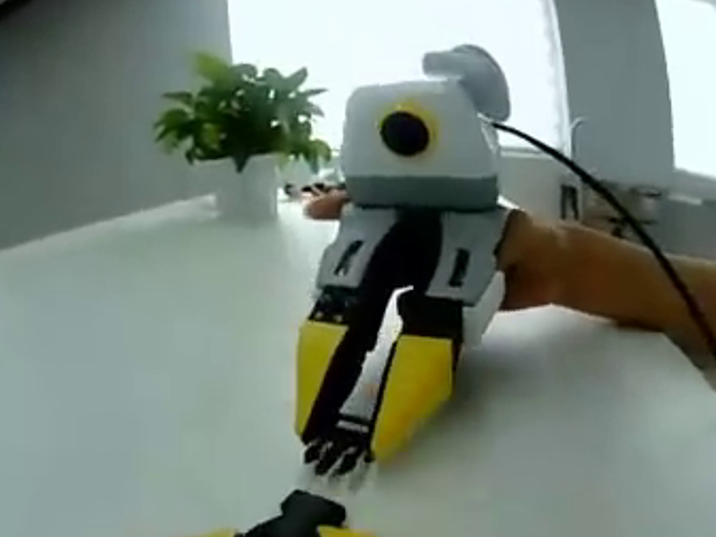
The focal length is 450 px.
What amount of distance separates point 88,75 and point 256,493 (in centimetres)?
282.5

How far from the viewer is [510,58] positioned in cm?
205.1

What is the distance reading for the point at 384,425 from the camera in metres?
0.151

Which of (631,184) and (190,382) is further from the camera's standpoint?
(631,184)

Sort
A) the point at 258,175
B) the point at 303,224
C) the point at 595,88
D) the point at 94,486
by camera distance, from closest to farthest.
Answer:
the point at 94,486
the point at 303,224
the point at 258,175
the point at 595,88

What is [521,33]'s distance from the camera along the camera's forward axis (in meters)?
2.006

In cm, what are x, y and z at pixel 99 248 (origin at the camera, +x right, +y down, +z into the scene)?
(-42.3, -4.2, 66.0)

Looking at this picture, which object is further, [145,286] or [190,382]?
[145,286]

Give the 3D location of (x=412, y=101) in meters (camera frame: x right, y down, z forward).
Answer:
(0.026, -0.073, 0.190)

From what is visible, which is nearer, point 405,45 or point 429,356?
point 429,356

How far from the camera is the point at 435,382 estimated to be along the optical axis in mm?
158

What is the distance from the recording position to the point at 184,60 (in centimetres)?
212.1

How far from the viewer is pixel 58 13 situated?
2.079m

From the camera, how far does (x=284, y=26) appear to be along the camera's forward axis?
2.161m

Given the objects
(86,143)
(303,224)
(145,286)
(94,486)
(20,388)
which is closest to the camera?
(94,486)

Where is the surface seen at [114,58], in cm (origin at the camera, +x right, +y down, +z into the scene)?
(-132.0, -126.9, 213.5)

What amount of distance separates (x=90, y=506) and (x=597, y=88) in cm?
245.5

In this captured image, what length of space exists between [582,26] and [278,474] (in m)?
2.476

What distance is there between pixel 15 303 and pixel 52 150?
2580 mm

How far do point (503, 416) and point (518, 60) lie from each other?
232.0 centimetres

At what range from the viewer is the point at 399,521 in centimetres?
12.3

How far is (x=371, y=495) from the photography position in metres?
0.135
